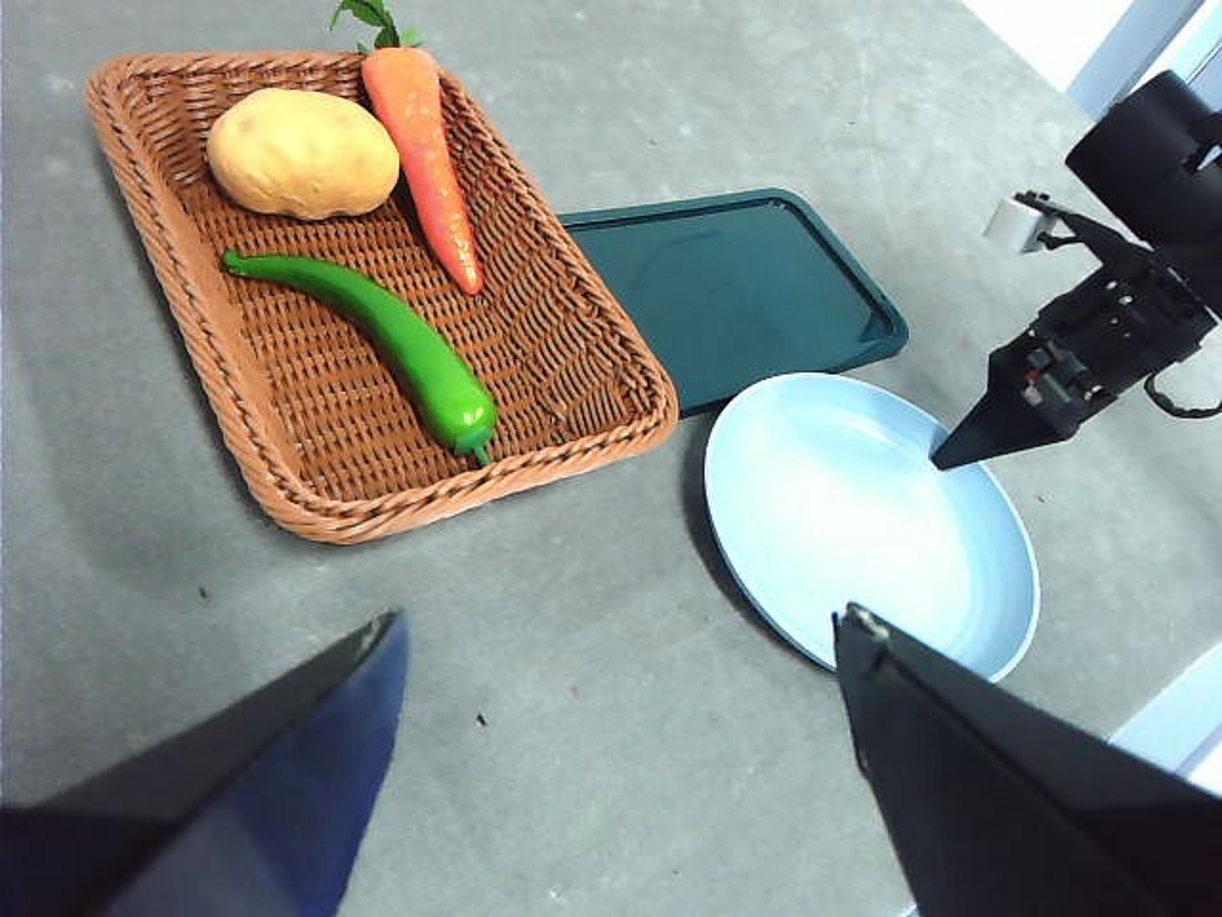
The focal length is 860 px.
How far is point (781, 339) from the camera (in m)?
0.56
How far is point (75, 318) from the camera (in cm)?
39.8
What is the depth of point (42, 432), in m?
0.36
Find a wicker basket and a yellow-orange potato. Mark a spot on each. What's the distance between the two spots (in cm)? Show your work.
Wicker basket: pixel (575, 409), depth ~ 43.9 cm
Yellow-orange potato: pixel (302, 155), depth ~ 42.3 cm
Offset across the image ~ 18.0 cm
Depth offset = 43.9 - 42.3 = 1.6 cm
Straight-line distance = sqrt(offset across the image**2 + depth offset**2) = sqrt(18.0**2 + 1.6**2) = 18.1 cm
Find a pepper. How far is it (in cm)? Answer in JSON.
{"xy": [384, 339], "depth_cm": 40.9}
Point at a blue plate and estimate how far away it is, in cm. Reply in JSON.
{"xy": [841, 505], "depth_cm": 48.9}
